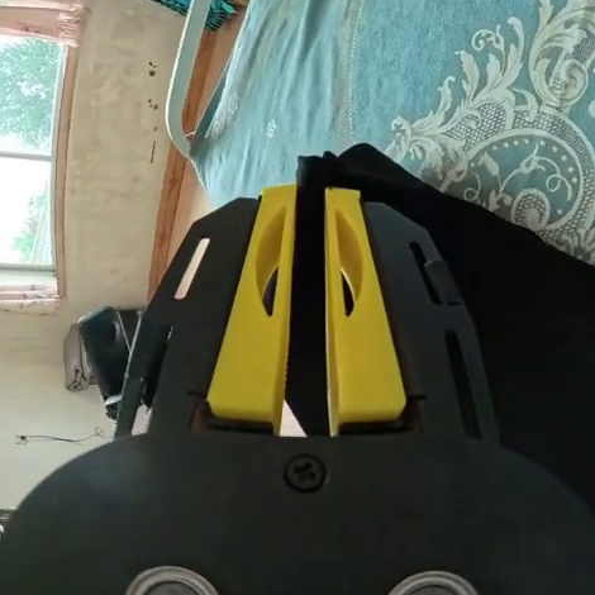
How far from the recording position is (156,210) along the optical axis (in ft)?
11.845

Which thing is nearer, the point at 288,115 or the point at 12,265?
the point at 288,115

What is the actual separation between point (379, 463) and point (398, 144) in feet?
1.088

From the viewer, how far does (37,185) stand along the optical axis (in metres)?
2.943

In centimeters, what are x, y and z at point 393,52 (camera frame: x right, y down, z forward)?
(10.3, -25.1, 30.2)

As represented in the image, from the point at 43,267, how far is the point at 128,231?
3.955 ft

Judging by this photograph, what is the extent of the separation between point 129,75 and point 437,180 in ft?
10.585

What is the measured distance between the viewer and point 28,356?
3.938 meters

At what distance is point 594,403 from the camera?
183mm

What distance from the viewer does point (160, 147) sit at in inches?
123.03

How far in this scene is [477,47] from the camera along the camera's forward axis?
8.89 inches

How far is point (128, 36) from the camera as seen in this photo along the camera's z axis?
2194 mm

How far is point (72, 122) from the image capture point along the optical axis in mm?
2545

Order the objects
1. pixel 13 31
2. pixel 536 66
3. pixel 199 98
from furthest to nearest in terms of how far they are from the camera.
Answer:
1. pixel 199 98
2. pixel 13 31
3. pixel 536 66

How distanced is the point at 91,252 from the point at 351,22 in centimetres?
402.9

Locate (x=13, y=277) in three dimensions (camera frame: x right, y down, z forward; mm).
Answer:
(-3334, -12, 3452)

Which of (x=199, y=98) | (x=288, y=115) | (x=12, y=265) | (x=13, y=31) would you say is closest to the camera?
(x=288, y=115)

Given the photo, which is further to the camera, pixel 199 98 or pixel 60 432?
pixel 60 432

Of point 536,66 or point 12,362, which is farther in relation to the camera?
point 12,362

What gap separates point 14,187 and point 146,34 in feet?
6.803

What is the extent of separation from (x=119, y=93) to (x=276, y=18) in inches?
113.86

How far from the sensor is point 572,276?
0.194 m

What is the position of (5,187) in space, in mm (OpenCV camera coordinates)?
(-3004, -897, 2796)
